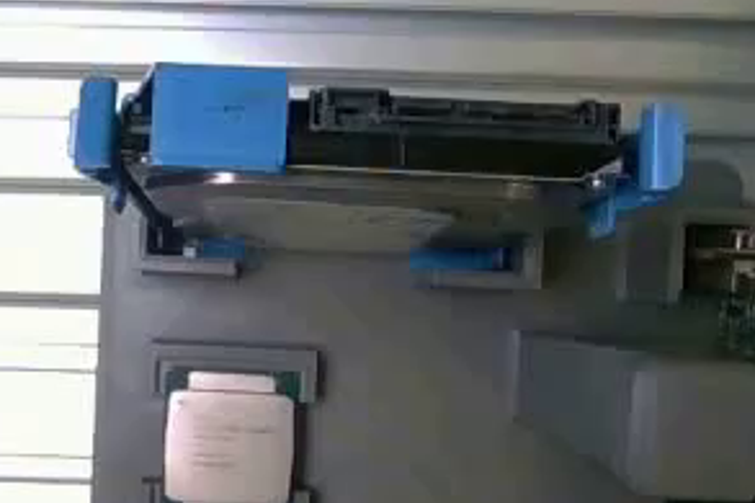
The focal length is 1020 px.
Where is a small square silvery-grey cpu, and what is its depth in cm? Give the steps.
Location: (230, 444)
Opposite edges: (166, 452), (292, 452)
Apparent span = 292 - 166 = 126 px
Actual span ~ 4.2 cm
Distance = focal length * actual span / apparent span = 1020 * 4.2 / 126 = 34.0 cm
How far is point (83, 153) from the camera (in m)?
0.189
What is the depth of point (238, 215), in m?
0.251
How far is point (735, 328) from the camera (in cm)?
30.8
